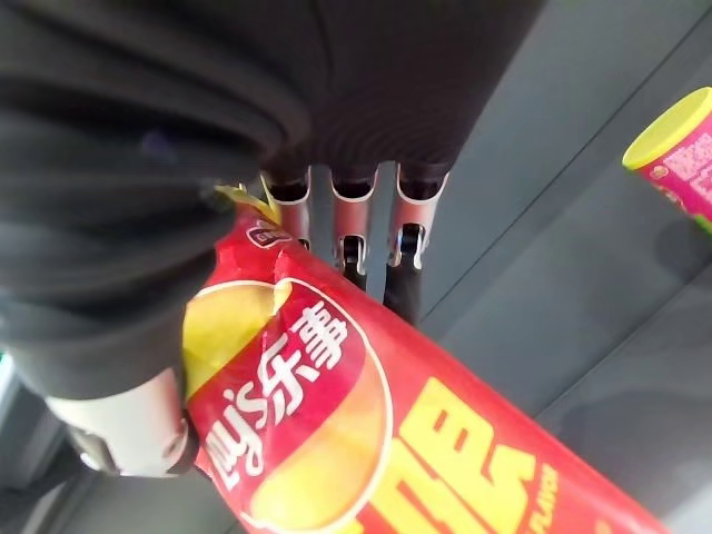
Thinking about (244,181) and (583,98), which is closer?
(244,181)

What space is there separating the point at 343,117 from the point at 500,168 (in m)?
0.428

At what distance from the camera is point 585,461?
0.368m

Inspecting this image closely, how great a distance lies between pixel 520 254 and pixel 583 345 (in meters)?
0.142

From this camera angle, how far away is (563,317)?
449 millimetres

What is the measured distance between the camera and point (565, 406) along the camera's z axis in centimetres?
45.2

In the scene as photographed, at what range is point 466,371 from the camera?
0.294ft

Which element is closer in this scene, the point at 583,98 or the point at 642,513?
the point at 642,513

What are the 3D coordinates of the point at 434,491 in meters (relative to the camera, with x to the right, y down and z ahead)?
(0.020, 0.043, 0.073)

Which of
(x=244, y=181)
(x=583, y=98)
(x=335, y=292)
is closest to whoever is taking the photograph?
(x=244, y=181)

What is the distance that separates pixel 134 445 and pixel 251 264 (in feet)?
0.158

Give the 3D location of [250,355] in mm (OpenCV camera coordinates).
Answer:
(-21, 17, 85)

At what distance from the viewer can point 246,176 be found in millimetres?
67

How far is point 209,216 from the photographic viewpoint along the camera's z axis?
63mm

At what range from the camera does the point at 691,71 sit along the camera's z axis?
36.1cm

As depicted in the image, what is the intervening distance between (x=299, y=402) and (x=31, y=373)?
50 millimetres

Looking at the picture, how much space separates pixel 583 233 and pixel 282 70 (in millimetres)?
478

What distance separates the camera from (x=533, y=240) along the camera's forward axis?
1.442 feet

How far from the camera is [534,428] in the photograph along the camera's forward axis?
88 mm

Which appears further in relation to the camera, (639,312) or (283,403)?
(639,312)

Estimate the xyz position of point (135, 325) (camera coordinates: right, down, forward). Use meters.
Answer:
(-0.036, 0.007, 0.062)

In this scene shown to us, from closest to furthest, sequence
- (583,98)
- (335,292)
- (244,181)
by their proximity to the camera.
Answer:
(244,181), (335,292), (583,98)

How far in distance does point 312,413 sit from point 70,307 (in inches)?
1.97
